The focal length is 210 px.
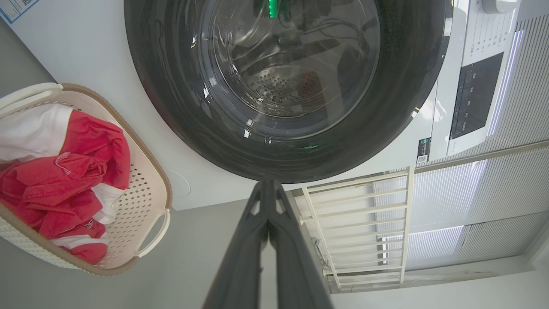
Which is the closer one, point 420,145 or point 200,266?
point 420,145

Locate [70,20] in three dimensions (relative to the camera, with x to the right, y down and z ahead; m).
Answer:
(-0.350, -0.224, 0.332)

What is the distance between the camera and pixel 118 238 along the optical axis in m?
0.369

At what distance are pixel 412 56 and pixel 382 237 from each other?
2.163m

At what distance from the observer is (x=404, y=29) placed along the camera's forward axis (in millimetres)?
287

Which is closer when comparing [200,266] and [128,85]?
[128,85]

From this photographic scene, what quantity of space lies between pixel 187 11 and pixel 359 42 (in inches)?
10.89

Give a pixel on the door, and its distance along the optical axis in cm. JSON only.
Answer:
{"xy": [171, 107], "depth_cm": 38.2}

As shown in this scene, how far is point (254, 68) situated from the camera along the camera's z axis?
15.94 inches

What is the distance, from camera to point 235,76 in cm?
41.1

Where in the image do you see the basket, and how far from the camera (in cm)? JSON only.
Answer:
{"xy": [158, 201], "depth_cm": 43.6}

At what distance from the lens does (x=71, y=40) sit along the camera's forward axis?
1.153 ft

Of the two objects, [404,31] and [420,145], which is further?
[420,145]

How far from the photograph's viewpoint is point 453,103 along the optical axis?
0.360 metres

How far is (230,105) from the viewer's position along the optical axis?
16.53 inches

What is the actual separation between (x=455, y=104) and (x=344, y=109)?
192mm

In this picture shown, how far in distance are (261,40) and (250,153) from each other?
0.215 m

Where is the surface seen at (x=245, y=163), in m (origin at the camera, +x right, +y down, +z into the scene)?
(-0.061, 0.026, 0.440)

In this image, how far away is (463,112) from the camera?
0.370 m
